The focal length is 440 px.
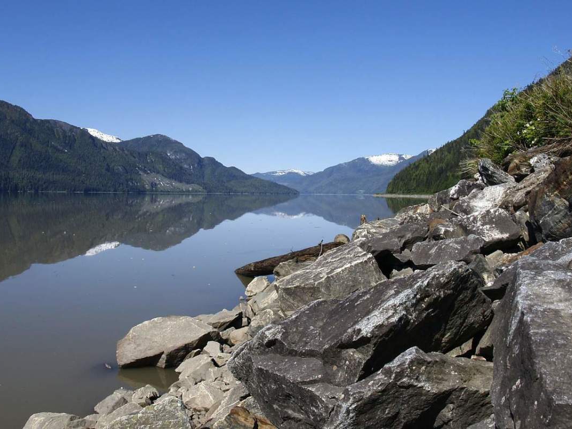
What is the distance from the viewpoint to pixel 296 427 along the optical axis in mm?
6041

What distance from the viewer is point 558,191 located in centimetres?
929

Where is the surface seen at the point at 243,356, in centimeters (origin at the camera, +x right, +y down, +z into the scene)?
(-70, 235, 727)

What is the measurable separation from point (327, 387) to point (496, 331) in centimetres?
225

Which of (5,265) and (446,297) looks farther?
(5,265)

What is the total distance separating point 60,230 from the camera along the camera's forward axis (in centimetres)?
4388

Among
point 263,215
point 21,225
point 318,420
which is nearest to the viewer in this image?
point 318,420

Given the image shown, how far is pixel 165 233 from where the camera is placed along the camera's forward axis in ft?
139

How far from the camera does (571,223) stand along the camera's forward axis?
8.78 meters

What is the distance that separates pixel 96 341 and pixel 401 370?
1075cm

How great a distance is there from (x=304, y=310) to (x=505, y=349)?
11.4 feet

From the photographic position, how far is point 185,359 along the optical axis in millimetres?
11643

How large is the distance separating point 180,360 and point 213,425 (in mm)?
5169

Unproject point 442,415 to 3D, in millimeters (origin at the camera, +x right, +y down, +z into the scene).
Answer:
(1891, 2433, 5372)

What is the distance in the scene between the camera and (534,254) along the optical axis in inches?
289

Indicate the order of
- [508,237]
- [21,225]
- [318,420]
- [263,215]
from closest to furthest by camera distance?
[318,420]
[508,237]
[21,225]
[263,215]

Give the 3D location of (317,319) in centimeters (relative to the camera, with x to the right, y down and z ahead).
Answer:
(51, 173, 728)

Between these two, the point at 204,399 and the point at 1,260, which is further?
the point at 1,260

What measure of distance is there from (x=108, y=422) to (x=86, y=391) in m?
2.72

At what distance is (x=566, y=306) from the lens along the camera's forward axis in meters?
4.51

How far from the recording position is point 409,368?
5.21 metres

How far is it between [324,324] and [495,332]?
8.00 ft

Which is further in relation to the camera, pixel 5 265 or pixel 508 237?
pixel 5 265
